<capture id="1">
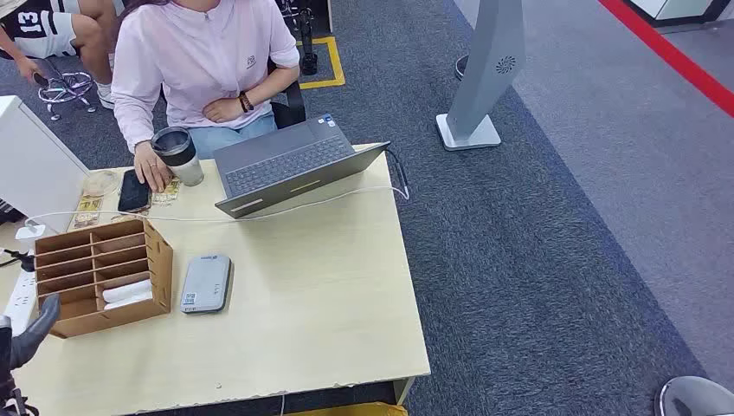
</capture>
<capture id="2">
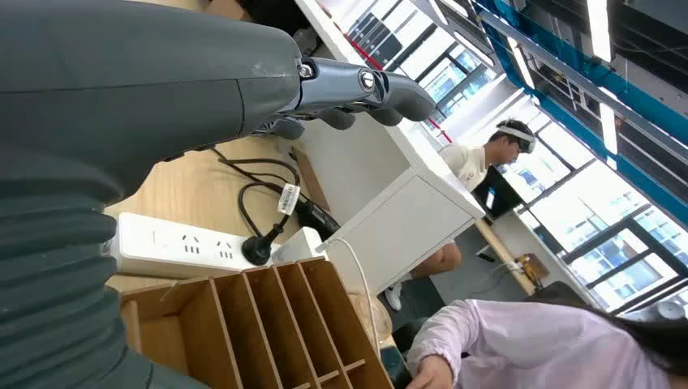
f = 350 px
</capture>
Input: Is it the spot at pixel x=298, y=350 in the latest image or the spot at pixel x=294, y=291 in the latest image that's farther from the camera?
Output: The spot at pixel x=294, y=291 in the latest image
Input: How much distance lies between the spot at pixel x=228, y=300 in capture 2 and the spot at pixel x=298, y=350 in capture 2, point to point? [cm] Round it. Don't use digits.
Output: Seven centimetres
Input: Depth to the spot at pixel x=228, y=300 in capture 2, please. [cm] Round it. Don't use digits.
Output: Twenty-nine centimetres
